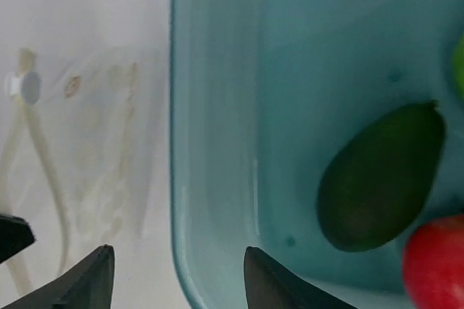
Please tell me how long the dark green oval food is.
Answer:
4 inches
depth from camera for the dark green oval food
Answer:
9 inches
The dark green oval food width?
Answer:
2 inches
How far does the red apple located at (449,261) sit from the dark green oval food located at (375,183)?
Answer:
2 inches
